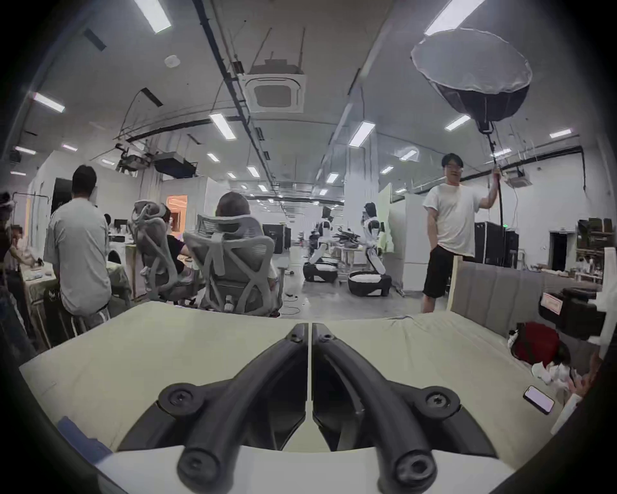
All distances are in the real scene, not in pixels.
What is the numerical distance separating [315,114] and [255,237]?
220.71 inches

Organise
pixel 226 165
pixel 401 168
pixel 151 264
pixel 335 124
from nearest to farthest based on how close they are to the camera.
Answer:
1. pixel 151 264
2. pixel 335 124
3. pixel 401 168
4. pixel 226 165

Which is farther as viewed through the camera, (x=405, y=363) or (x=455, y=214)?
(x=455, y=214)

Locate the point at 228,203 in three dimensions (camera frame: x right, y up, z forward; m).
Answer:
(-0.406, 0.224, 0.854)

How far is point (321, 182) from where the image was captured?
7294 mm

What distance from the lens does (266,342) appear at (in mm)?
671

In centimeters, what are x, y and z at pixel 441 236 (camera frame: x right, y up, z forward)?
(109.8, 9.5, 125.9)

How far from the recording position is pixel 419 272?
2.823 metres

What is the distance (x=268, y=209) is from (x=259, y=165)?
6.141ft

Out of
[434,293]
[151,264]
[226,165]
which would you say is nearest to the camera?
[151,264]

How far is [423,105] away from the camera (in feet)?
11.076

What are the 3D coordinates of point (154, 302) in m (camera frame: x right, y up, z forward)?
(-0.941, -0.331, 0.817)

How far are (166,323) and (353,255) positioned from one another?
11.287 feet

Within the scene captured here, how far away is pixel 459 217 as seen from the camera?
115.3 cm

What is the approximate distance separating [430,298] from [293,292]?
2.026 m

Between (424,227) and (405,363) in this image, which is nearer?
(405,363)

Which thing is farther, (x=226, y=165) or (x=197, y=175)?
(x=226, y=165)

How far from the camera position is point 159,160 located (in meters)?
4.226

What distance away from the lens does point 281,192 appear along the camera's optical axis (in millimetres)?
7706

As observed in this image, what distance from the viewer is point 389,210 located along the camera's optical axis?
3483mm

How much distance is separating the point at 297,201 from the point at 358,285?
522.7 cm

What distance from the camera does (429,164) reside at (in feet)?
19.297

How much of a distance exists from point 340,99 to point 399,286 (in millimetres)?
4839
